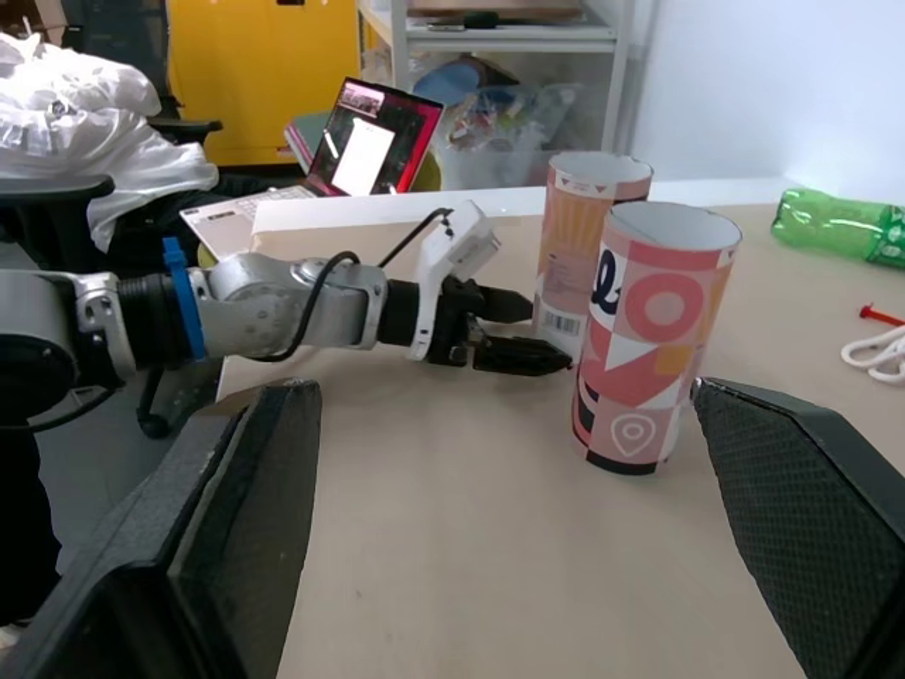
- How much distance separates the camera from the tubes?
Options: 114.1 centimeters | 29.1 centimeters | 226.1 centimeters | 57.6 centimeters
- 29.1 centimeters
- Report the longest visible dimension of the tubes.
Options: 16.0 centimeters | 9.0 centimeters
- 16.0 centimeters
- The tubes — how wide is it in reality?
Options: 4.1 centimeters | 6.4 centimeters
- 6.4 centimeters
